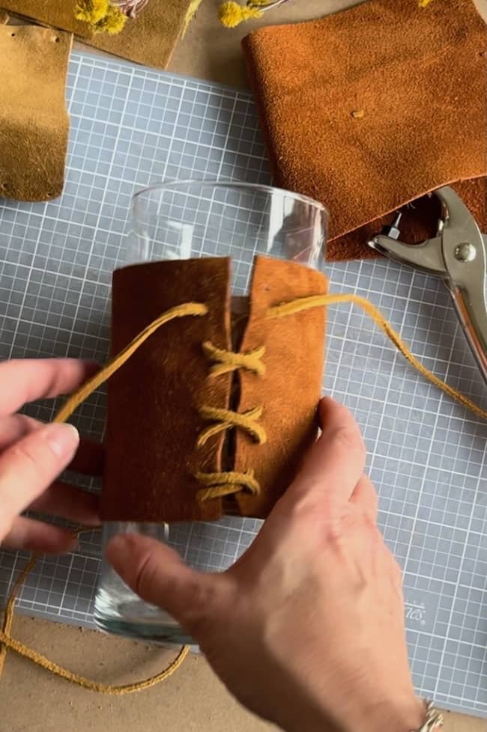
<question>What's the grasp width for the clear glass tumbler in mm?</question>
<answer>81 mm.</answer>
<question>At what distance from the camera does the brown suede leather sleeve at (164, 392) appear in mm?</question>
<answer>455 mm.</answer>
<question>The brown suede leather sleeve at (164, 392) length in mm?</question>
<answer>103 mm.</answer>
<question>Guess the length of the glass rim. Report lengths in mm.</question>
<answer>82 mm.</answer>
